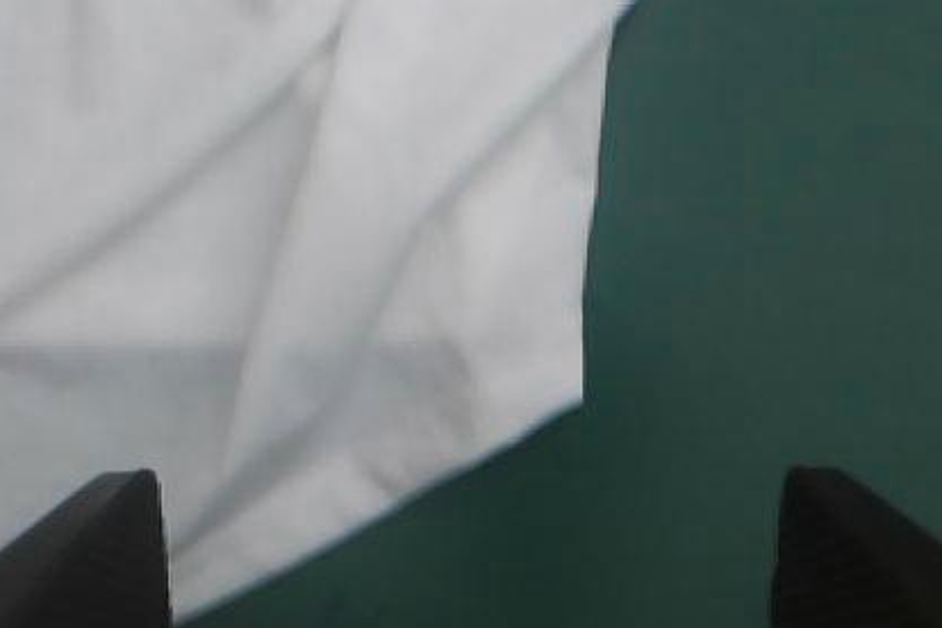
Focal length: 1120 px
Q1. After a 11 centimeters push forward along its pointing axis, is the end effector still shy of the white T-shirt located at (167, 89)? True or false?
A1. true

Q2. Tell me whether the white T-shirt sits left of the fingers. True or false?
A2. true

